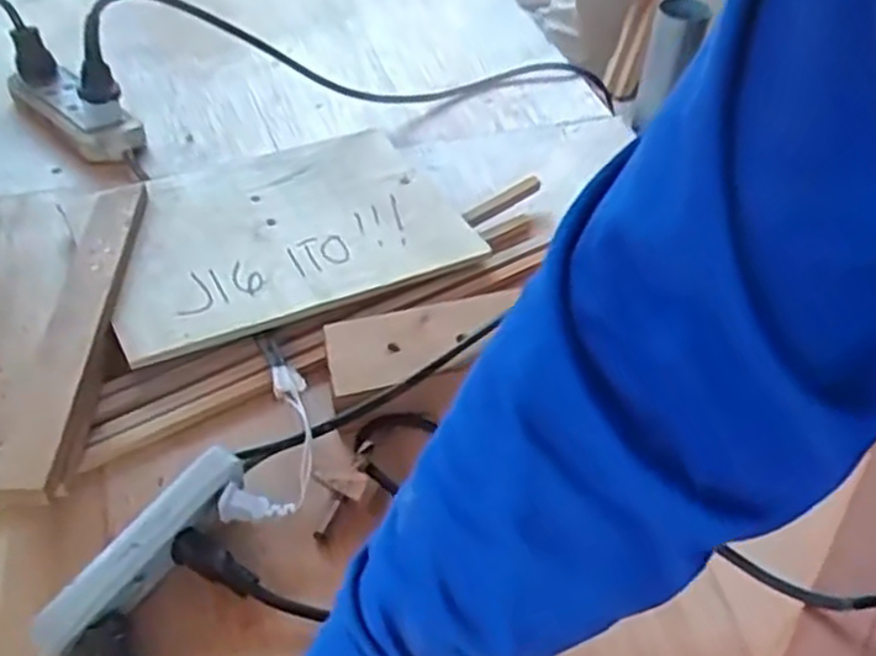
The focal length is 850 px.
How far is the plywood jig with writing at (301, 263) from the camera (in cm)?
66.5
